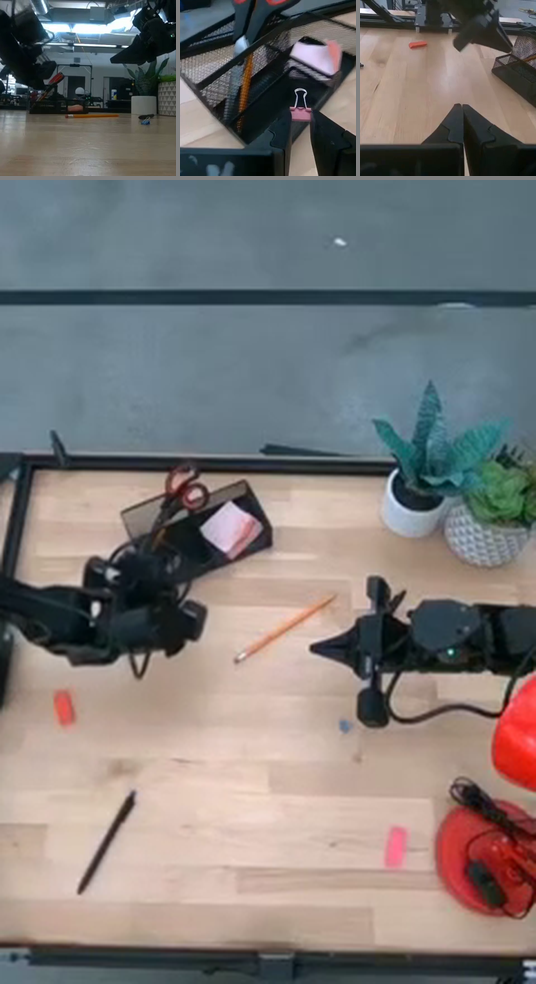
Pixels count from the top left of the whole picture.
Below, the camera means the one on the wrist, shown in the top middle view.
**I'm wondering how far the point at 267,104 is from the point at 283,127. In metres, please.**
0.107 metres.

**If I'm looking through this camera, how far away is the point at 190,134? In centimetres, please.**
19.5 centimetres.

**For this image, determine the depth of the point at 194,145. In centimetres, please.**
18.5 centimetres.

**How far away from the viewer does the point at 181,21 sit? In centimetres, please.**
219.1 centimetres.

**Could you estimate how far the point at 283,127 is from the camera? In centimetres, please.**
7.5 centimetres.

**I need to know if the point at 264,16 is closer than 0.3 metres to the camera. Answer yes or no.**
Yes.

